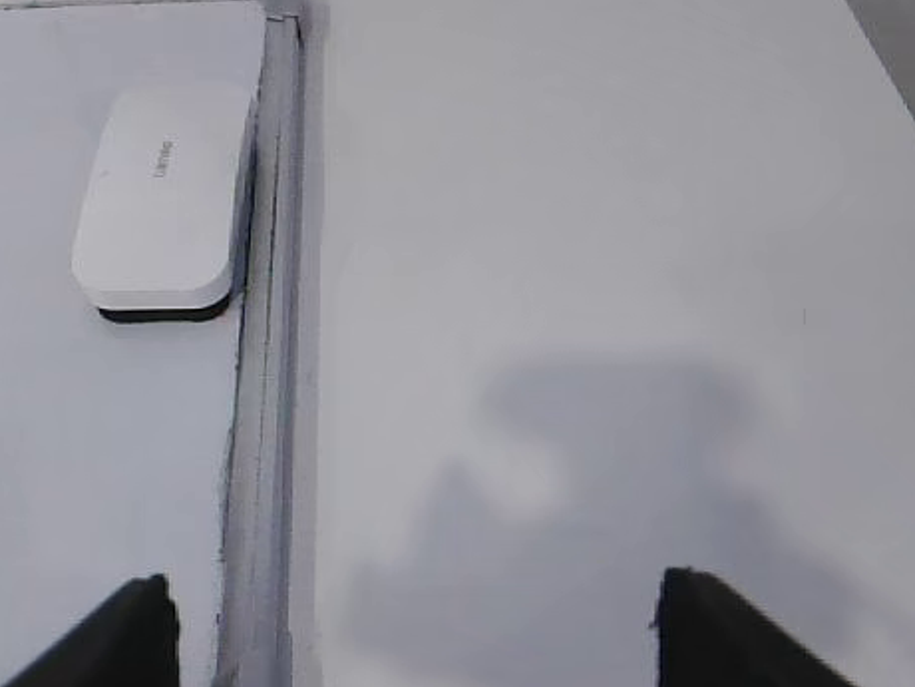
<question>the eraser how wide
I need it in inches. Tell me briefly.</question>
<answer>Roughly 2.5 inches.</answer>
